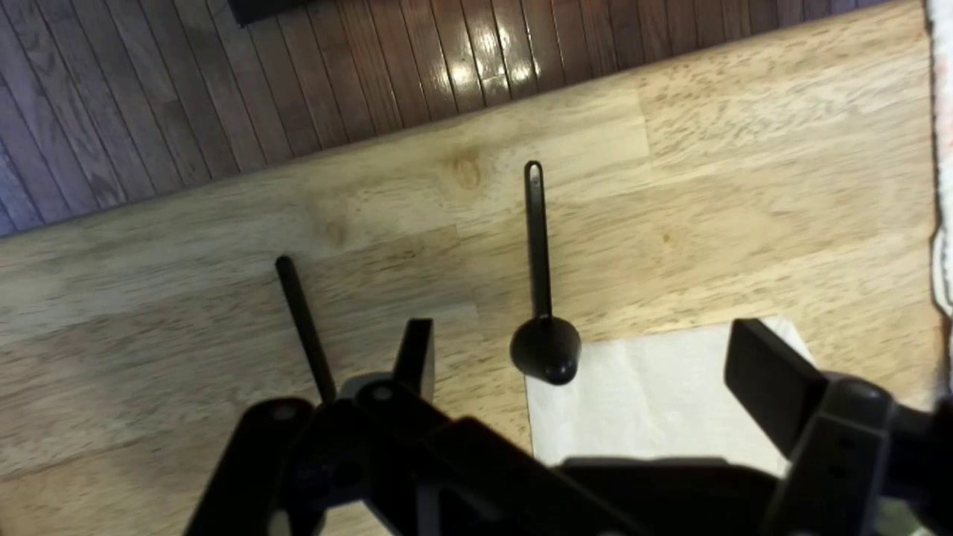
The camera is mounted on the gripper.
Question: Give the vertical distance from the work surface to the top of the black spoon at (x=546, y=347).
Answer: Roughly 4 cm.

